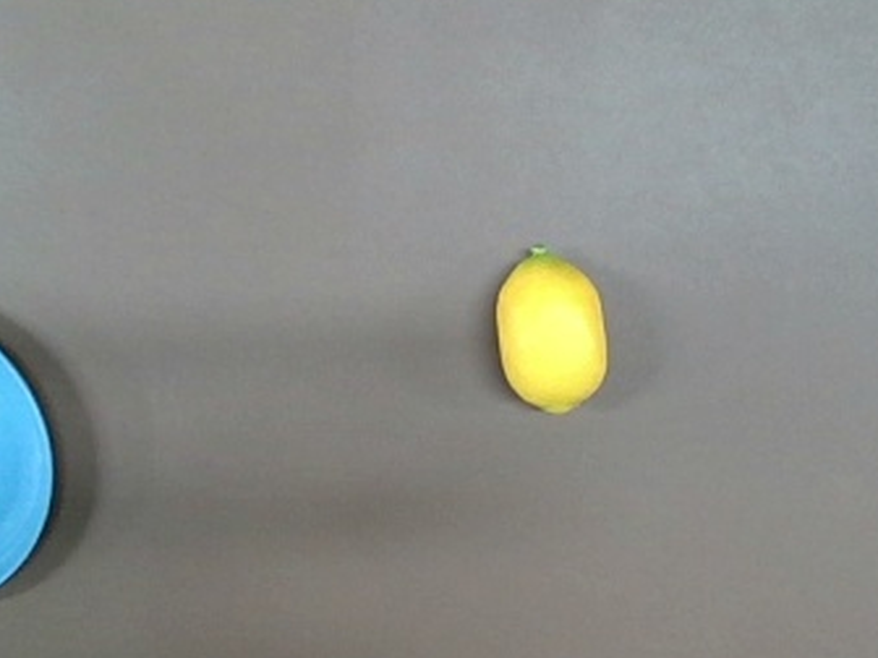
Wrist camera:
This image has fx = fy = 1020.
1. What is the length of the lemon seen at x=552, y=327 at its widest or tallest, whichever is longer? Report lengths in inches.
3.6in
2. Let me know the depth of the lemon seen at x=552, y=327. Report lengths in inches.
21.2in
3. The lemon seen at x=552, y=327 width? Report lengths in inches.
2.3in
